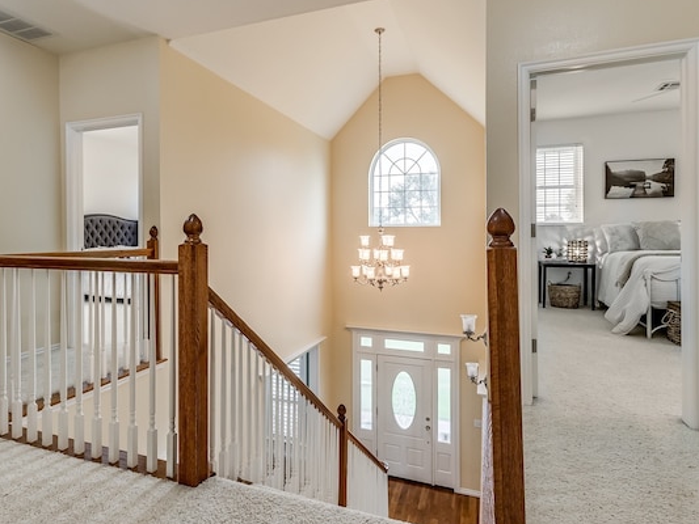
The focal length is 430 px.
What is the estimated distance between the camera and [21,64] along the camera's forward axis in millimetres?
3374

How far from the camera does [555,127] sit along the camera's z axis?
5624mm

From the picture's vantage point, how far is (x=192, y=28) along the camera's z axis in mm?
3197

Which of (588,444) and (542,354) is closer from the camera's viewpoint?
(588,444)

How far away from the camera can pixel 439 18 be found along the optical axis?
3796 millimetres

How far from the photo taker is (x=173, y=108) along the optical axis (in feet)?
11.3

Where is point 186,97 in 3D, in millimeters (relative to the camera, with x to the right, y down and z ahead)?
(-1442, -1458, 3634)

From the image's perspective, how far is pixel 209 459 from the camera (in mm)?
1948

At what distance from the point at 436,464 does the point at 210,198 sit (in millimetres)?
5113

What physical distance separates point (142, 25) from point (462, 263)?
5.08 metres

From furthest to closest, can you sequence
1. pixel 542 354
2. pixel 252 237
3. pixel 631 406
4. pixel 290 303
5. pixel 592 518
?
pixel 290 303
pixel 252 237
pixel 542 354
pixel 631 406
pixel 592 518

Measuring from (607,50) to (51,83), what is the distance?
4.28 metres

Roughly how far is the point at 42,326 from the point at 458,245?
5305 millimetres

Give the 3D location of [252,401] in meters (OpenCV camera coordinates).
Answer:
(-0.55, 0.78, 2.39)

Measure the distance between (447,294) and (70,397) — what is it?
5174 mm

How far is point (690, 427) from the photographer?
2319 millimetres

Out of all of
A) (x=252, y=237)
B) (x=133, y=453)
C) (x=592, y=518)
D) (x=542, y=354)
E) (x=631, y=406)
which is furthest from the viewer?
(x=252, y=237)

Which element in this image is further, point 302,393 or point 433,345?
point 433,345

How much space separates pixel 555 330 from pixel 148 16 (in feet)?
14.9

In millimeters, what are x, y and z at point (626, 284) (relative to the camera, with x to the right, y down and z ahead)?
(2587, 208, 4168)

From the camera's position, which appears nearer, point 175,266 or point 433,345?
point 175,266

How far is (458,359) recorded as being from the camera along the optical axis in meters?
6.53

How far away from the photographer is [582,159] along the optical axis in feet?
18.2
